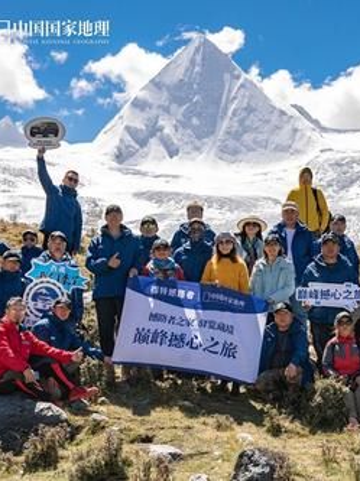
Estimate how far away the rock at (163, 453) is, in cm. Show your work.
Opposite edges: (147, 448), (183, 455)
Real size: about 34.9 cm
Size in pixels = sqrt((183 - 147)^2 + (455 - 448)^2) = 37 px
Focal length: about 840 px
Distance from the camera = focal length * real size / size in pixels = 840 * 34.9 / 37 = 792.3 cm
